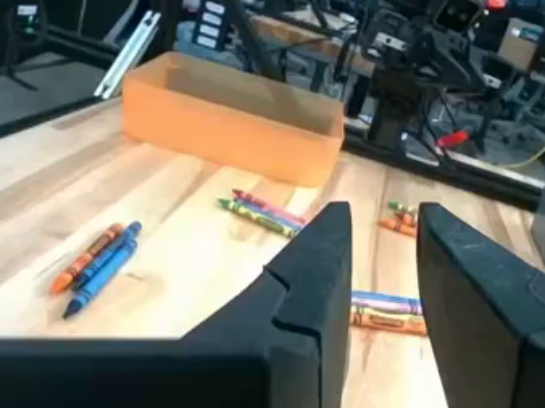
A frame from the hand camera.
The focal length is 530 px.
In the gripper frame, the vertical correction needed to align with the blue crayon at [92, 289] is 5.9 inches down.
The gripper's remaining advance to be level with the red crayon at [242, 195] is 14.9 inches.
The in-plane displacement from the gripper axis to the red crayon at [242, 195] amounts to 4.7 inches left and 6.9 inches down.
